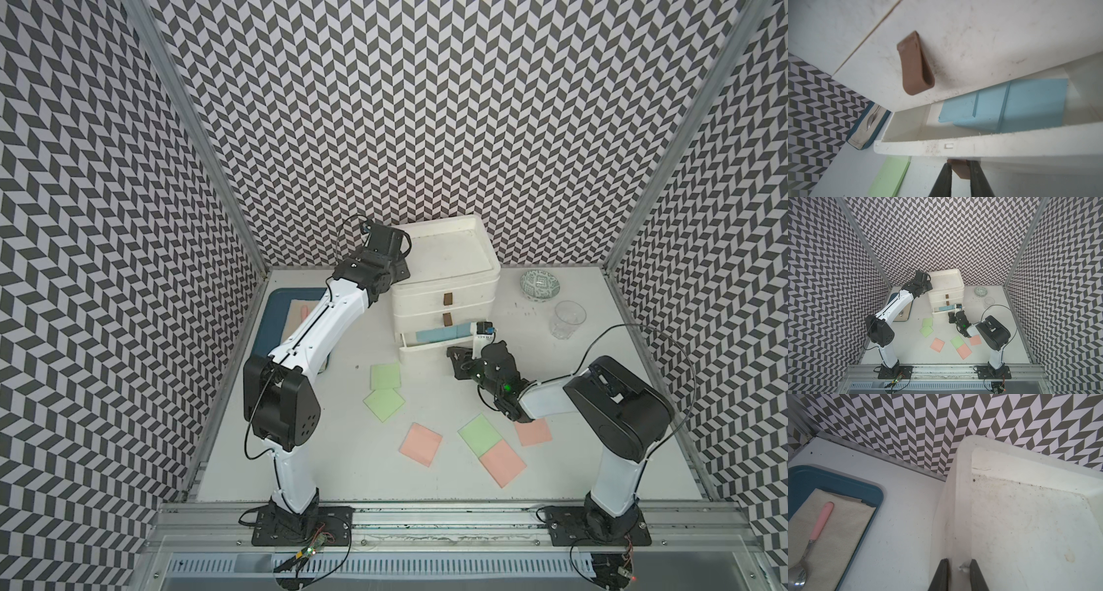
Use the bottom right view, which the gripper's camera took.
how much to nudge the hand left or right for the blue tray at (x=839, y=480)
0.321 meters to the left
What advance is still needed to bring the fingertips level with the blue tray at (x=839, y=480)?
0.233 meters
